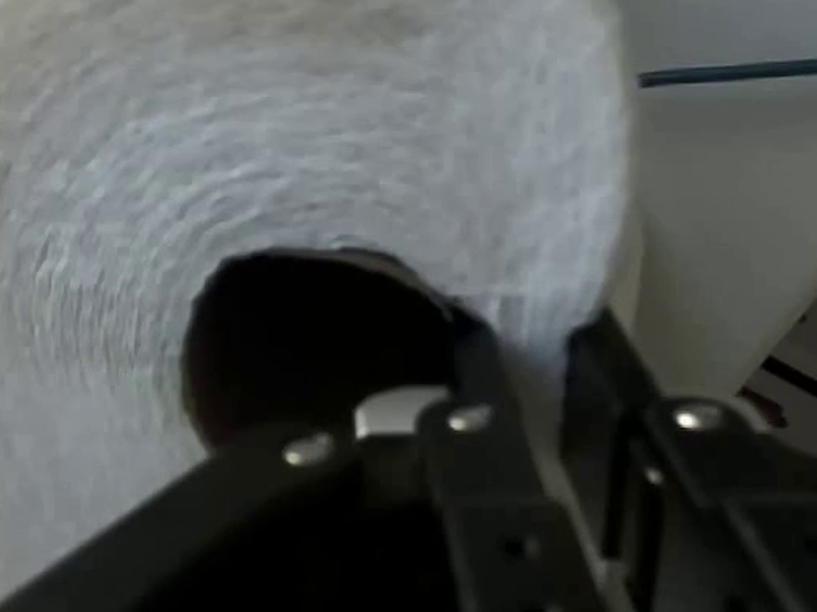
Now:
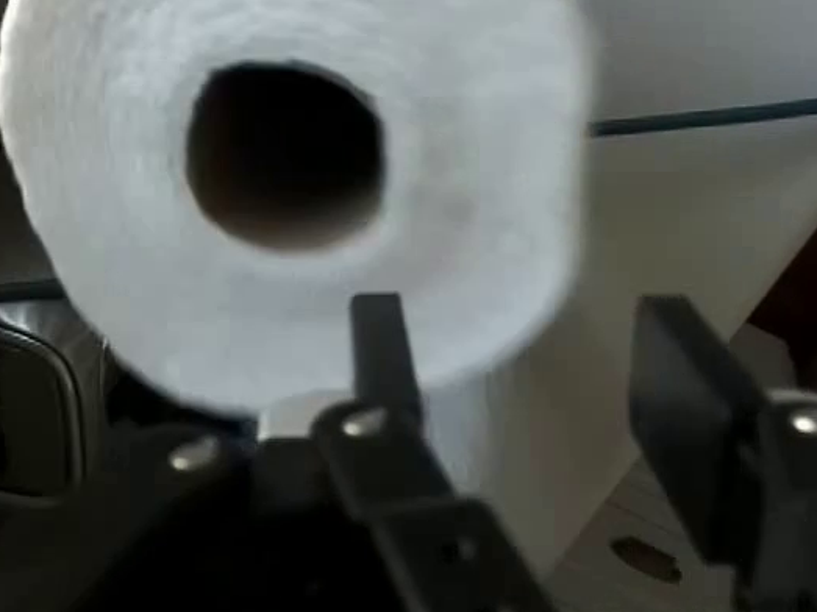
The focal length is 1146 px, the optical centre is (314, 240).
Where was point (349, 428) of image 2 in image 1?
on the gripper
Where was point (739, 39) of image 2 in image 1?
out of view
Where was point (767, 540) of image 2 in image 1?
on the gripper
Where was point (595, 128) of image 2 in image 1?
[696, 74]
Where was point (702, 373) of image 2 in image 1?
on the gripper
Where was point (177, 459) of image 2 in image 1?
on the gripper
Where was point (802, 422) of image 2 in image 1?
on the gripper
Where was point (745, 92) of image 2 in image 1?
out of view
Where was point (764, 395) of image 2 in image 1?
on the gripper
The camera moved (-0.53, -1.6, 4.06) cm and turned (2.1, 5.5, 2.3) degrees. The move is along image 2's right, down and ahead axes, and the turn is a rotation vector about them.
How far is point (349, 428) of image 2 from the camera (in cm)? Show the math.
Same point in image 1: it moves with the camera, so can't triangulate
Depth ≈ 12.5 cm
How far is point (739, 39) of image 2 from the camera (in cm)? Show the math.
Same point in image 1: out of view, so can't triangulate
Depth ≈ 60.6 cm
